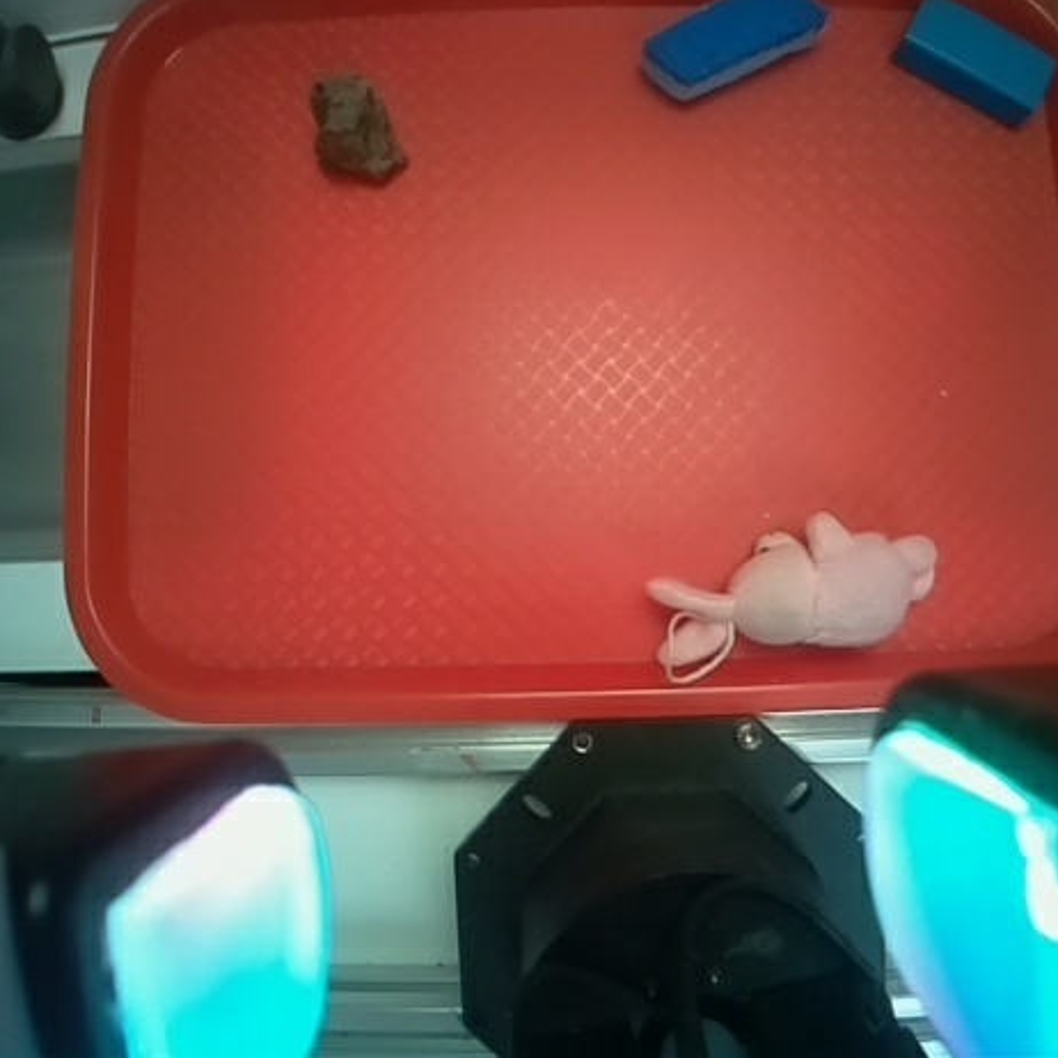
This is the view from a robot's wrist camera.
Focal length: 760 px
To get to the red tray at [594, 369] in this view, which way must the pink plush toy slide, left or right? Left
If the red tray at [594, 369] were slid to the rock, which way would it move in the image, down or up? Up
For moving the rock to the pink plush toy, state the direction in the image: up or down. Down
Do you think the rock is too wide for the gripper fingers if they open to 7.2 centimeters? No
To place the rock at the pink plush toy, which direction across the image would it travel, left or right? Right
